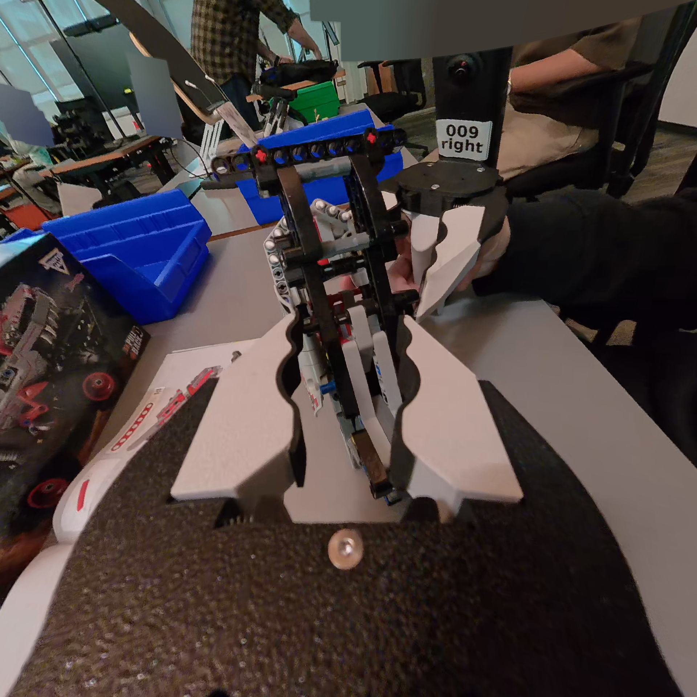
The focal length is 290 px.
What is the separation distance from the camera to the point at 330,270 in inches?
5.32

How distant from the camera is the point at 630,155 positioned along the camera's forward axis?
0.694 metres

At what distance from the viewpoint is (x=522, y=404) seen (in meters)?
0.215

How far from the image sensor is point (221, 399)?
0.086 metres

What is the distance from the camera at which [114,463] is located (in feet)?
0.766

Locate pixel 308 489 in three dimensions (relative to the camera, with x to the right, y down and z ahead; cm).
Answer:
(-2.8, 9.9, 20.4)

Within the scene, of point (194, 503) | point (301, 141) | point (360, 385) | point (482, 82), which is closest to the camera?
point (194, 503)

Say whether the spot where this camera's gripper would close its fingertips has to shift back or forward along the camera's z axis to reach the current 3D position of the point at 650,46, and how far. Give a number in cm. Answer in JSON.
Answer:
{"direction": "forward", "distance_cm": 61.0}

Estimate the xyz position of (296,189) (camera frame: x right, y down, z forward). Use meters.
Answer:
(-0.022, -0.068, 0.125)

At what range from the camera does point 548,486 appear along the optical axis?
2.52 inches

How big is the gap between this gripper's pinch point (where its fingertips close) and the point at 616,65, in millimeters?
1211

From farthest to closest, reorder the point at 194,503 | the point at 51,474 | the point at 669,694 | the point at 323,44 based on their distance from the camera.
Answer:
the point at 323,44 > the point at 51,474 > the point at 194,503 > the point at 669,694

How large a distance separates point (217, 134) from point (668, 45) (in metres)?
1.201

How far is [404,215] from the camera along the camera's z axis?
239mm

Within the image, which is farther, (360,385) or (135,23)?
(135,23)

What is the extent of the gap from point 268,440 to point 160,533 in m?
0.027

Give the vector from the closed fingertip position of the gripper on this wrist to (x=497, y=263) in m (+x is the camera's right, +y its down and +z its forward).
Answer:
(0.136, -0.064, 0.115)

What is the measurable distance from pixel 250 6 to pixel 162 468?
8.784ft

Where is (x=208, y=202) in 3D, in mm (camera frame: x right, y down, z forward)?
(-356, -371, 742)

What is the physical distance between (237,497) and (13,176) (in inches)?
199.32

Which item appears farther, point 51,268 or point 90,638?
point 51,268

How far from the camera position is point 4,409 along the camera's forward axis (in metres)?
0.209

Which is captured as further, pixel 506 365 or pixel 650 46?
pixel 650 46

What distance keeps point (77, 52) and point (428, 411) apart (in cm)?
686.3

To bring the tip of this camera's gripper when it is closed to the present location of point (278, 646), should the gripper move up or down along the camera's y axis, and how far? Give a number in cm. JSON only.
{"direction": "down", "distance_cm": 5.5}

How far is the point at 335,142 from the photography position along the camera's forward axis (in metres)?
0.130

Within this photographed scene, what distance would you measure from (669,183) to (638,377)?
96.84 inches
